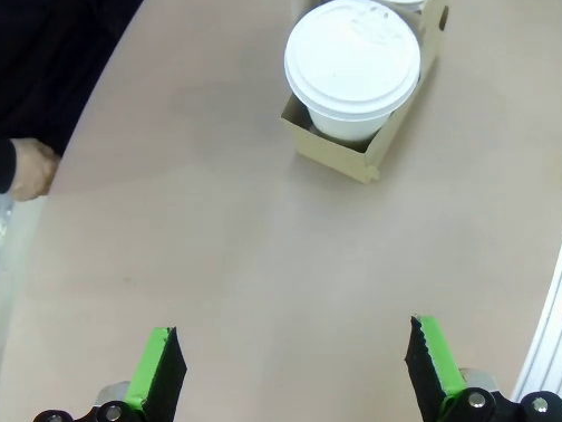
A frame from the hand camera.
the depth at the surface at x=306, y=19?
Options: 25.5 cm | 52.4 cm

25.5 cm

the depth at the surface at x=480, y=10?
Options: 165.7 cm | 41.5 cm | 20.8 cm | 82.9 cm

41.5 cm

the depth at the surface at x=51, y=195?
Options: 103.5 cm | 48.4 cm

48.4 cm

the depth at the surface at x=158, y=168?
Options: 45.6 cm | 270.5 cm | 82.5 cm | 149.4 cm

45.6 cm

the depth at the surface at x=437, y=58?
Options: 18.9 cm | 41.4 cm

41.4 cm

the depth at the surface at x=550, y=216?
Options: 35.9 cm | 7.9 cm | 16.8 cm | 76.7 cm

35.9 cm

